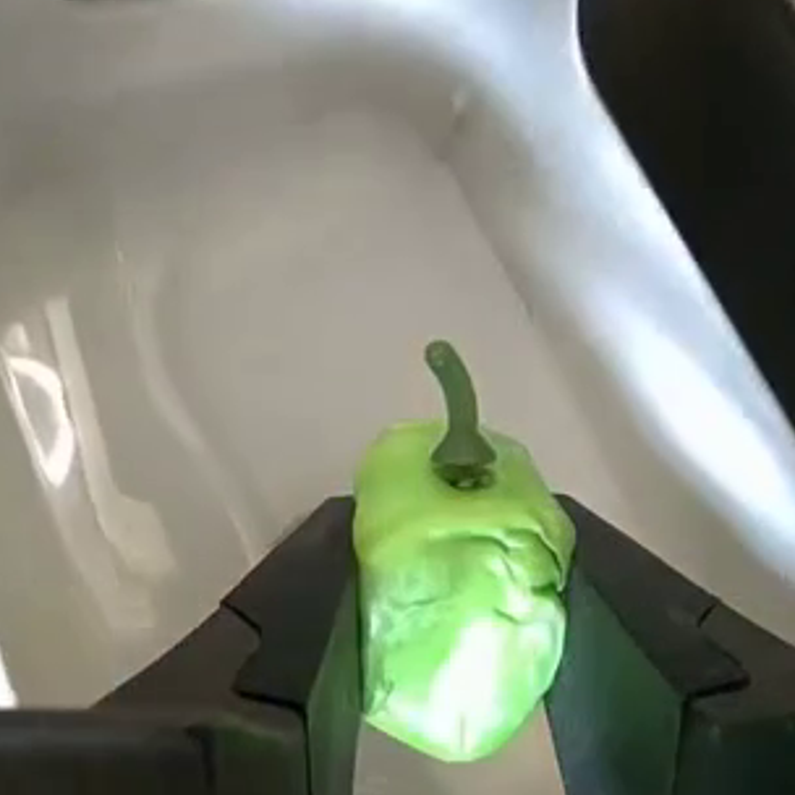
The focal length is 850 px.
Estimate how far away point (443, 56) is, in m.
0.20
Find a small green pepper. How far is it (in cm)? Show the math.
Position in the image: (461, 521)
Edges: (356, 551), (571, 551)
Apparent size = 571 - 356 = 215 px
Actual size: about 2.2 cm
Distance = focal length * actual size / apparent size = 850 * 2.2 / 215 = 8.7 cm
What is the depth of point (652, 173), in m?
0.25
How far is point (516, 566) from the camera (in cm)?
8.5
